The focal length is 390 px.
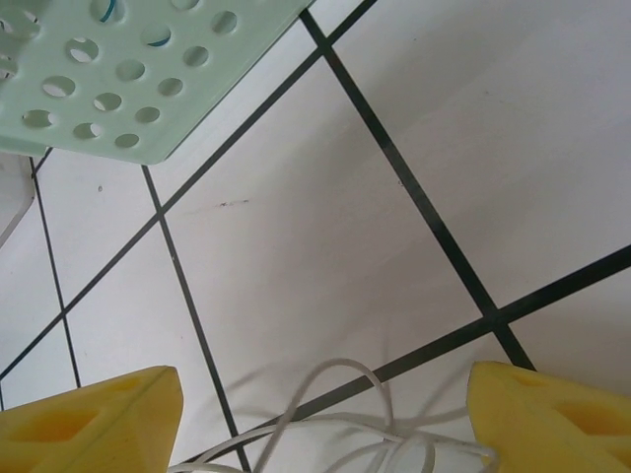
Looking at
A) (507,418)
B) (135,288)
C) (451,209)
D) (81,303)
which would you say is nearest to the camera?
(507,418)

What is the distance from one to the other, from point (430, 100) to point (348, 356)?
78 millimetres

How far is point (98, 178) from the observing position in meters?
0.206

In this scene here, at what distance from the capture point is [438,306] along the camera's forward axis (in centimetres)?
10.3

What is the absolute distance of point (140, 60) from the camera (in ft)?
0.397

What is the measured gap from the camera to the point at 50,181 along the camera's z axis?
0.776ft

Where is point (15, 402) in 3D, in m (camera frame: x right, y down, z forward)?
(-0.191, 0.103, 0.245)

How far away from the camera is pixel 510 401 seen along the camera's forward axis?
0.074 meters

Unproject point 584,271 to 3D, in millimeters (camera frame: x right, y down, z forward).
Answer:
(60, 7, 86)

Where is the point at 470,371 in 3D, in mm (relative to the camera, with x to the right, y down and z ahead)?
(37, 31, 91)

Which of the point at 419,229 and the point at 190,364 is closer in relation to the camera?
the point at 419,229

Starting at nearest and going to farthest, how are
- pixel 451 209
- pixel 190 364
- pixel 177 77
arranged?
pixel 451 209 → pixel 177 77 → pixel 190 364

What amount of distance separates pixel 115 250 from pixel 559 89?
0.190 meters

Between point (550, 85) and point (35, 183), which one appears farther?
point (35, 183)

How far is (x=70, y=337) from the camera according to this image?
0.697 feet

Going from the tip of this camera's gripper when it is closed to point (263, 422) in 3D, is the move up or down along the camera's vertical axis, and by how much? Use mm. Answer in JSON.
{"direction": "down", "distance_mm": 28}

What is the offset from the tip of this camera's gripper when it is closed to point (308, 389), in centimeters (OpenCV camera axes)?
(-0.4, 1.3, 3.1)

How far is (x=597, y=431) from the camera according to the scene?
0.071 metres

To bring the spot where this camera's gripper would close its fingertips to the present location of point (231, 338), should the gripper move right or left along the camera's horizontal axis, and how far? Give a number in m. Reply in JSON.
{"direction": "left", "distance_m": 0.033}

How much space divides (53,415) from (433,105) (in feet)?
0.370

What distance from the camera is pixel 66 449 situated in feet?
0.192

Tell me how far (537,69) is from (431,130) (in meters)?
0.028

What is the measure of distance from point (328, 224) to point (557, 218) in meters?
0.062

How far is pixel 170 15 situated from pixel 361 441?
0.136 meters

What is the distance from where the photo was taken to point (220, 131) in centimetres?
15.5

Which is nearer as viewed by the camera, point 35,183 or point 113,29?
point 113,29

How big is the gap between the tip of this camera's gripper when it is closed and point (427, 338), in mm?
31
